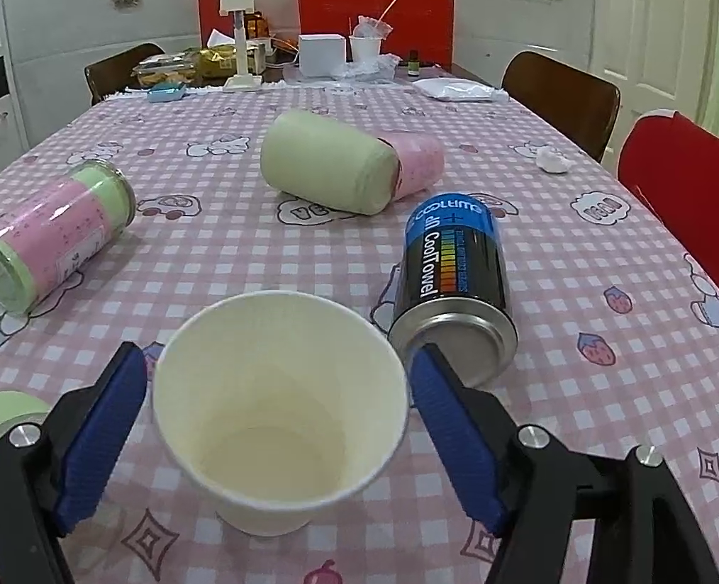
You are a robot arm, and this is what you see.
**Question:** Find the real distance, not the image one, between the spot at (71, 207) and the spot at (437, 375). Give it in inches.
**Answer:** 10.8 inches

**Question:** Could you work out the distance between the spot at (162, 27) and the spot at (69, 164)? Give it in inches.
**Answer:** 35.9 inches

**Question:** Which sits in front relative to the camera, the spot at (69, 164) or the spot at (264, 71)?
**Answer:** The spot at (69, 164)

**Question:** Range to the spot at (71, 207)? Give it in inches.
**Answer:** 10.0 inches

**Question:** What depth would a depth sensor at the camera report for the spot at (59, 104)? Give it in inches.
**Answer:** 45.1 inches

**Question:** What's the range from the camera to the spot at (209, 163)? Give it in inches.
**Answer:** 17.9 inches

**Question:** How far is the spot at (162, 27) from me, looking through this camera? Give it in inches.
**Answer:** 41.5 inches

